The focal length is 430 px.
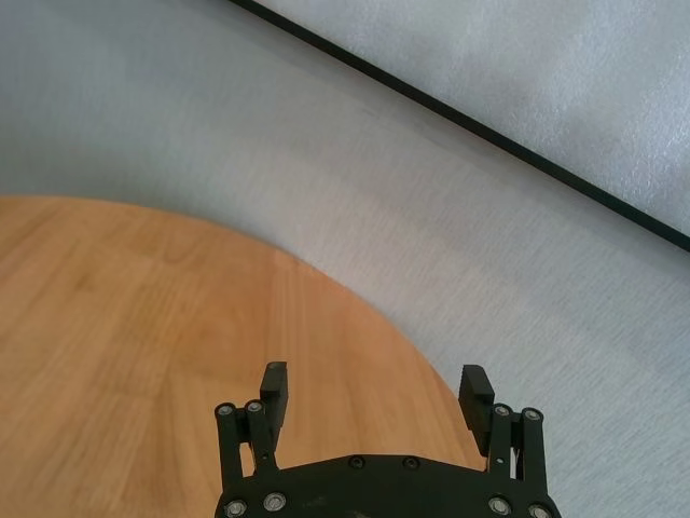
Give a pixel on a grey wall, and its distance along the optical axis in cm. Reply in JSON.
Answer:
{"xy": [323, 141], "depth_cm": 50.2}

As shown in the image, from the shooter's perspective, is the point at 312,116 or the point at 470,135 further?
the point at 312,116

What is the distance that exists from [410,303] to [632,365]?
250 mm

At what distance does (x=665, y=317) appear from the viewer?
0.43m

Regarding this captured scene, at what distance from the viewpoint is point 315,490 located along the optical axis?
0.342 feet

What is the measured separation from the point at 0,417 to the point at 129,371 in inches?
3.05

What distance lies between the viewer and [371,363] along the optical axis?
1.458 feet

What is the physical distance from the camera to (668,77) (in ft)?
1.16

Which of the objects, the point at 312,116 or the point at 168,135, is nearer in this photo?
the point at 312,116

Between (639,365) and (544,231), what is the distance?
0.18m

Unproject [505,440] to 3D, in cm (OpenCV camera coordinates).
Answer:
(4.8, 5.4, 12.7)

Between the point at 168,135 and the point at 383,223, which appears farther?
the point at 168,135

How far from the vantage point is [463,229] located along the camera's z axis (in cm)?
47.8

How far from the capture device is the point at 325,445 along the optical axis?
0.33 meters

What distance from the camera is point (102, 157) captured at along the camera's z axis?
24.69 inches

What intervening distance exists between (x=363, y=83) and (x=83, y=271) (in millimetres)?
336

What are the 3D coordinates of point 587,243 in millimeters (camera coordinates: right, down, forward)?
(251, -19, 437)

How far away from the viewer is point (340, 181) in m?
0.51
